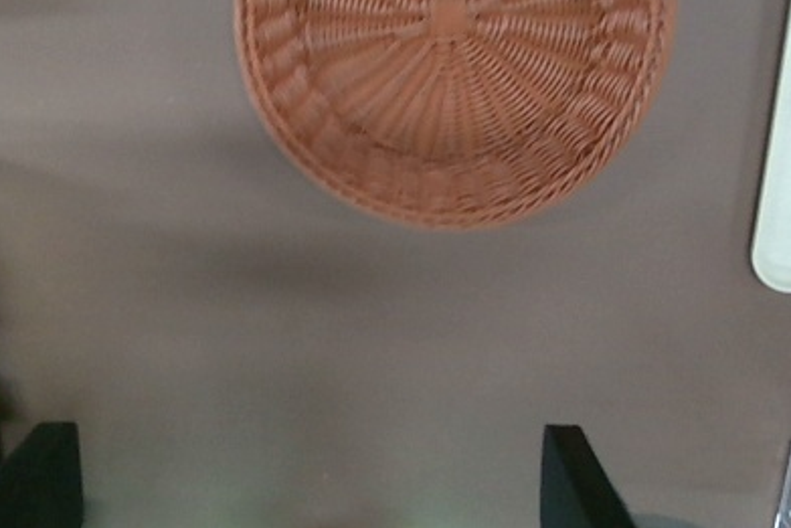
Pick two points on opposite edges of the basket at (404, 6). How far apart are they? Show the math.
Physical size ≈ 28.9 cm
Opposite edges: (237, 6), (674, 6)
Size in pixels = 674 - 237 = 437 px
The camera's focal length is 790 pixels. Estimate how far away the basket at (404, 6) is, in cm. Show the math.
Distance from the camera = focal length · physical size / size in pixels = 790 · 28.9 / 437 = 52.2 cm
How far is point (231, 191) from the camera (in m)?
0.627
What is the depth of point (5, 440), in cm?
70.8
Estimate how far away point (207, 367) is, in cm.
67.4
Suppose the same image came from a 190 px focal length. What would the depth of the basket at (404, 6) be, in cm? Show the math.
Distance from the camera = focal length · physical size / size in pixels = 190 · 28.9 / 437 = 12.6 cm
